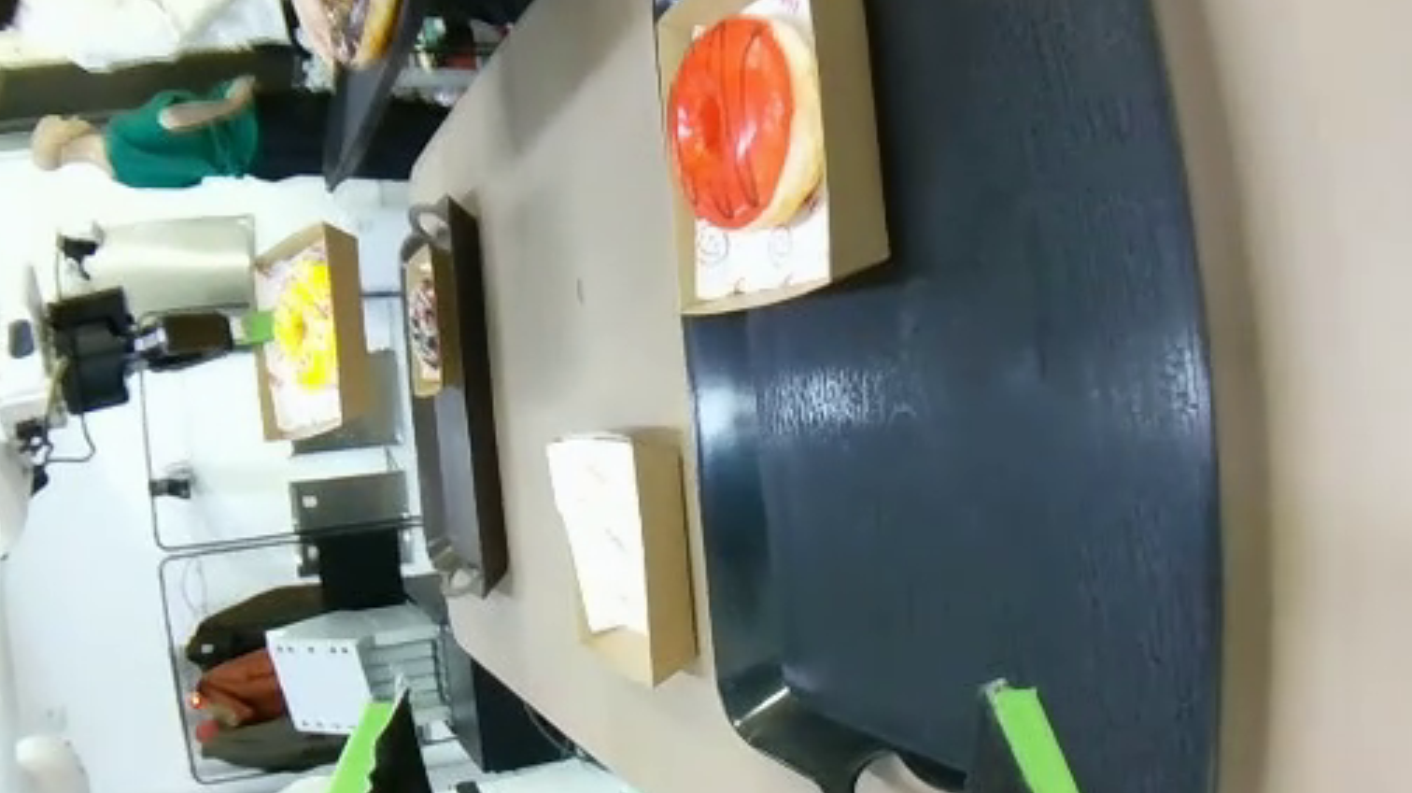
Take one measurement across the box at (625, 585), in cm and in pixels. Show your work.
Actual span ≈ 15.0 cm
Endpoints: (613, 436), (633, 678)
Span in the image = √((633 - 613)² + (678 - 436)²) = 243 px
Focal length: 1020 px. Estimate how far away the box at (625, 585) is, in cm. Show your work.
Depth = focal length · actual span / span in the image = 1020 · 15.0 / 243 = 63.0 cm
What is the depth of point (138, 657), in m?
3.89
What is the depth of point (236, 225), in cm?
416.4
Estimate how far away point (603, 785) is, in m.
1.08
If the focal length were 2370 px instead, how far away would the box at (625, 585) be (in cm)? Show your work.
Depth = focal length · actual span / span in the image = 2370 · 15.0 / 243 = 146.3 cm
